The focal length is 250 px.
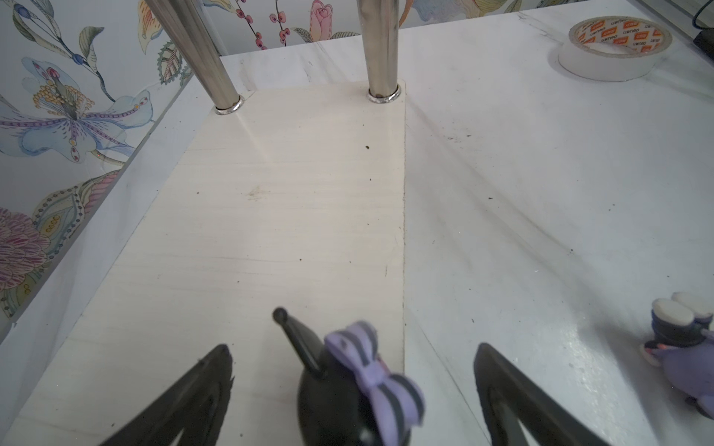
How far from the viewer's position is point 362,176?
0.180 metres

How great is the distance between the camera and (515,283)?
188mm

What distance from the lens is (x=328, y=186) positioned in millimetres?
180

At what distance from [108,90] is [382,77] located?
43.3cm

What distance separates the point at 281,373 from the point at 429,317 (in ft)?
0.364

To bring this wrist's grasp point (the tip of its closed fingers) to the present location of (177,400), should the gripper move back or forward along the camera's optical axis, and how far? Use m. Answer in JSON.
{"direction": "back", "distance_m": 0.026}

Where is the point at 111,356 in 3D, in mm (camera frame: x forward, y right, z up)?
(139, -134, -73)

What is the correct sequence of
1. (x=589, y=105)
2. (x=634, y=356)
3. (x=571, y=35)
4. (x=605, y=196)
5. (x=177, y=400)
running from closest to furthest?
(x=177, y=400), (x=634, y=356), (x=605, y=196), (x=589, y=105), (x=571, y=35)

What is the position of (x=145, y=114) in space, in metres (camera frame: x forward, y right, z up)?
(0.425, -0.353, 0.161)

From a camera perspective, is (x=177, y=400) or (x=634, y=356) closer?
(x=177, y=400)

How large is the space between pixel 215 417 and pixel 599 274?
24.7 centimetres

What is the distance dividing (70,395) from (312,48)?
48.3 cm

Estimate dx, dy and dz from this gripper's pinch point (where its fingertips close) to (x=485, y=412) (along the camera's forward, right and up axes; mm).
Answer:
(-7, 47, -13)

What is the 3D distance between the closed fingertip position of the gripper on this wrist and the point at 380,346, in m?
0.032

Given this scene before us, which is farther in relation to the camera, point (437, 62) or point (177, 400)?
point (437, 62)

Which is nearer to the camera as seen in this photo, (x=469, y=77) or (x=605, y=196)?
(x=605, y=196)

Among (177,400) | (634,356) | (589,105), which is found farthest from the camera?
(589,105)

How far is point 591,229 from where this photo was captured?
20.0 cm

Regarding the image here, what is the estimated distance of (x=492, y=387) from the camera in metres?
0.083

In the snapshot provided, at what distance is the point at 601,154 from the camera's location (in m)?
0.235

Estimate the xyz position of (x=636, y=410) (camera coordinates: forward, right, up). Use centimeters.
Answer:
(14.3, 16.1, -10.3)

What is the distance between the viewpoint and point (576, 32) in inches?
12.13

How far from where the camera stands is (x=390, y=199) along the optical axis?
0.166 metres

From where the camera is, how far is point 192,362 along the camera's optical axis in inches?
5.14

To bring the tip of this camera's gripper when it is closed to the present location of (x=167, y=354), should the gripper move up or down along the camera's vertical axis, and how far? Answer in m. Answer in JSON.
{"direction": "down", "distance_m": 0.019}

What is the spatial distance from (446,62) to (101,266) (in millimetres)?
477
